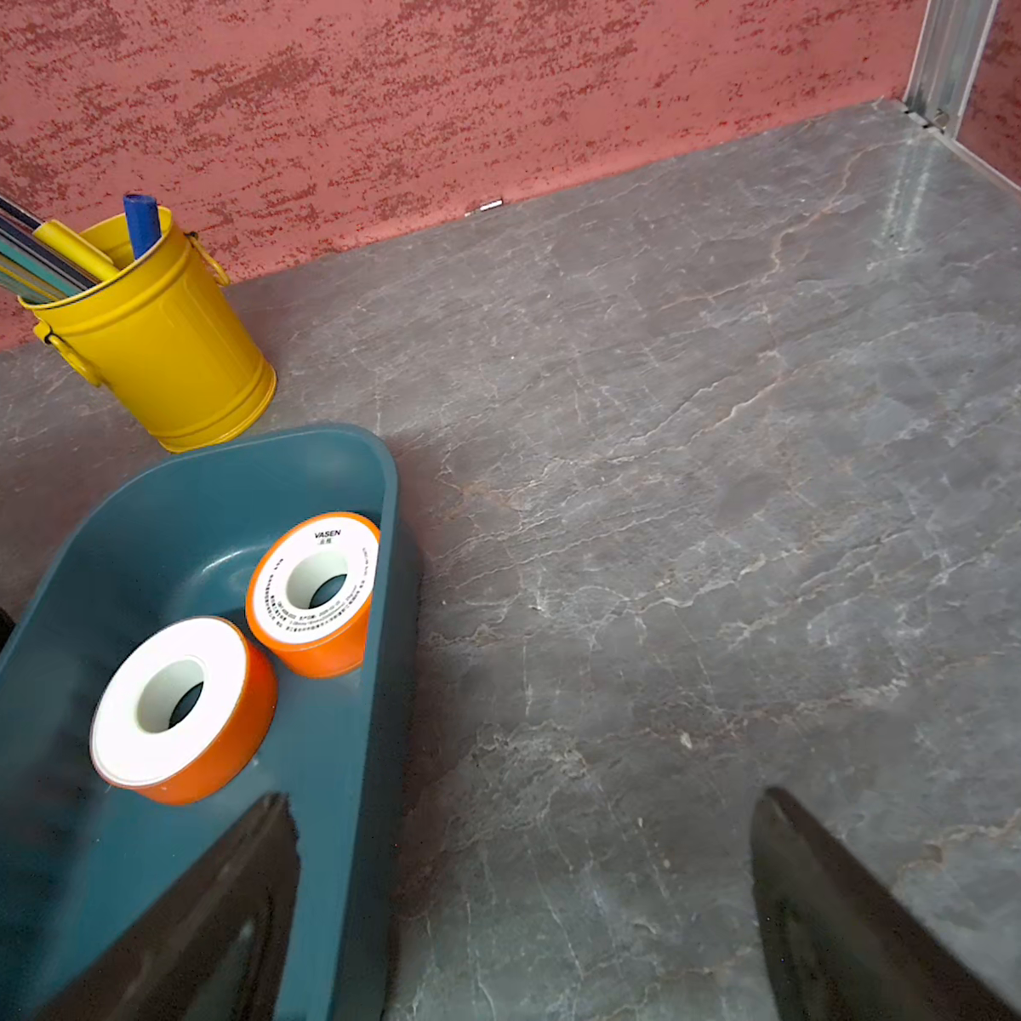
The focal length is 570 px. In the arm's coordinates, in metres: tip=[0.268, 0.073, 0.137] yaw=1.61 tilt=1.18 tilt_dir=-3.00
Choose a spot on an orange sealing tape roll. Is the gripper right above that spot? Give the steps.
Orange sealing tape roll: at (317, 635)
Spot straight below the gripper: (611, 927)
Gap right in the image ≈ -0.114 m
Gap up in the image ≈ 0.096 m
Image right, in the arm's axes = (cos(yaw), sin(yaw)) = (cos(1.61), sin(1.61)) = (-0.039, 0.999)
Image up, in the arm's axes = (-sin(yaw), cos(yaw)) = (-0.999, -0.039)
Move = gap right × image right + gap up × image up = -0.114 × (-0.039, 0.999) + 0.096 × (-0.999, -0.039) = (-0.091, -0.118) m
Goal = tip + move = (0.268, 0.073) + (-0.091, -0.118) = (0.177, -0.045) m
Distance to move = √((-0.091)² + (-0.118)²) = 0.149 m
Lined up (within 0.02 m)? 0.149 ≥ 0.02, so no
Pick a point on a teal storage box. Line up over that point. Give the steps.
Teal storage box: at (40, 856)
Spot straight below the gripper: (611, 927)
Gap right in the image ≈ -0.220 m
Gap up in the image ≈ 0.022 m
Image right, in the arm's axes = (cos(yaw), sin(yaw)) = (cos(1.61), sin(1.61)) = (-0.039, 0.999)
Image up, in the arm's axes = (-sin(yaw), cos(yaw)) = (-0.999, -0.039)
Move = gap right × image right + gap up × image up = -0.220 × (-0.039, 0.999) + 0.022 × (-0.999, -0.039) = (-0.013, -0.221) m
Goal = tip + move = (0.268, 0.073) + (-0.013, -0.221) = (0.255, -0.148) m
Distance to move = √((-0.013)² + (-0.221)²) = 0.221 m
Lined up already (within 0.02 m)? 0.221 ≥ 0.02, so no
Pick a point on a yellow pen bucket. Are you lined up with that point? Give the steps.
Yellow pen bucket: at (147, 334)
Spot straight below the gripper: (611, 927)
Gap right in the image ≈ -0.231 m
Gap up in the image ≈ 0.258 m
Image right, in the arm's axes = (cos(yaw), sin(yaw)) = (cos(1.61), sin(1.61)) = (-0.039, 0.999)
Image up, in the arm's axes = (-sin(yaw), cos(yaw)) = (-0.999, -0.039)
Move = gap right × image right + gap up × image up = -0.231 × (-0.039, 0.999) + 0.258 × (-0.999, -0.039) = (-0.249, -0.241) m
Goal = tip + move = (0.268, 0.073) + (-0.249, -0.241) = (0.019, -0.168) m
Distance to move = √((-0.249)² + (-0.241)²) = 0.347 m
Lined up (within 0.02 m)? 0.347 ≥ 0.02, so no
